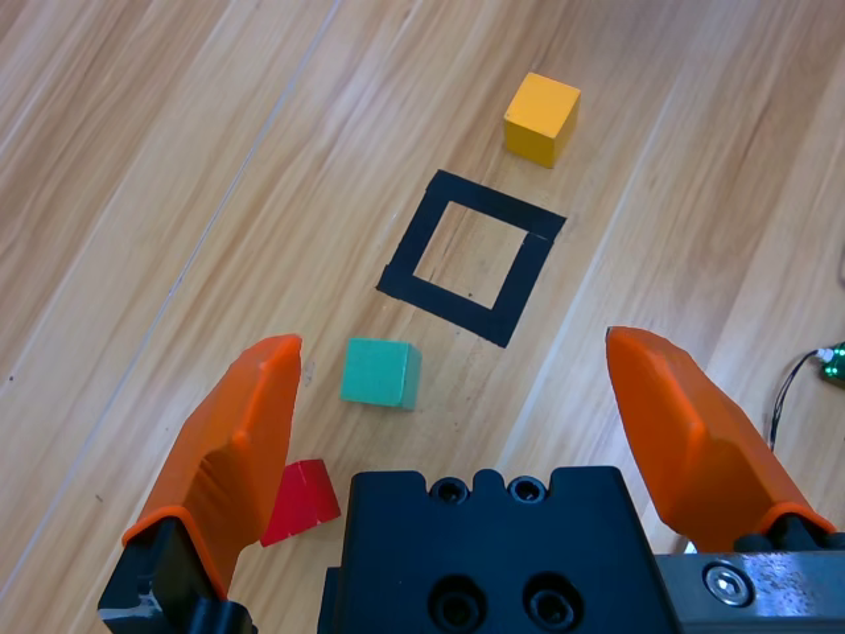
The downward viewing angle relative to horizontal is 73°.
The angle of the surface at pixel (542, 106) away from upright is 88°.
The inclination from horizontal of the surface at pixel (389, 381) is 0°.
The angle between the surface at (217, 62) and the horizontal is 0°.
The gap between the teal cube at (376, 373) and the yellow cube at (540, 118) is 6 inches.
